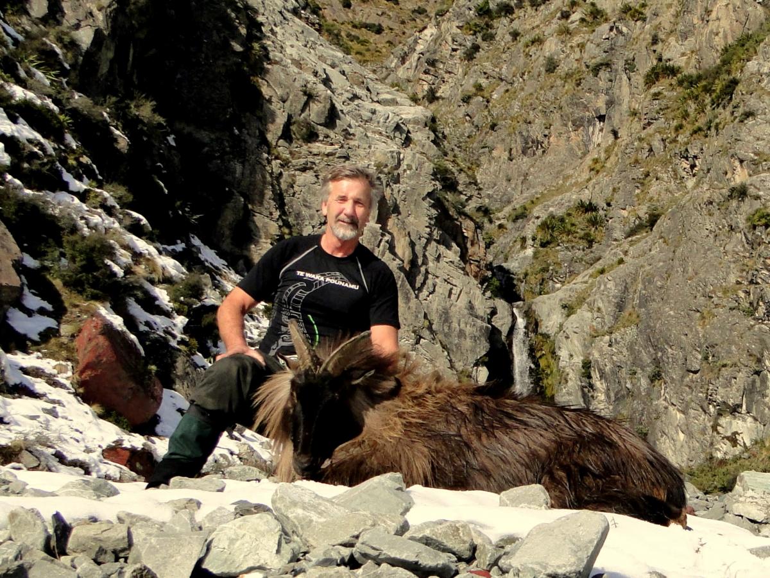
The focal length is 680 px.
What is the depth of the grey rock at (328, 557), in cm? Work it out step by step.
Endpoints: (304, 557), (351, 555)
True span ≈ 15.7 cm
Span in pixels = √((351 − 304)² + (557 − 555)²) = 47 px
Depth = focal length × true span / span in pixels = 680 × 15.7 / 47 = 227.1 cm
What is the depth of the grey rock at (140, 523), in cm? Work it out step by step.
Endpoints: (116, 518), (162, 528)
True span ≈ 17.3 cm
Span in pixels = √((162 − 116)² + (528 − 518)²) = 47 px
Depth = focal length × true span / span in pixels = 680 × 17.3 / 47 = 250.3 cm
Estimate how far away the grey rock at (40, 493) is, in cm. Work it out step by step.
Endpoints: (23, 492), (57, 495)
True span ≈ 14.7 cm
Span in pixels = √((57 − 23)² + (495 − 492)²) = 34 px
Depth = focal length × true span / span in pixels = 680 × 14.7 / 34 = 294.0 cm
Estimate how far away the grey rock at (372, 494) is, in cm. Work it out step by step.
Endpoints: (332, 498), (413, 501)
True span ≈ 34.2 cm
Span in pixels = √((413 − 332)² + (501 − 498)²) = 81 px
Depth = focal length × true span / span in pixels = 680 × 34.2 / 81 = 287.1 cm
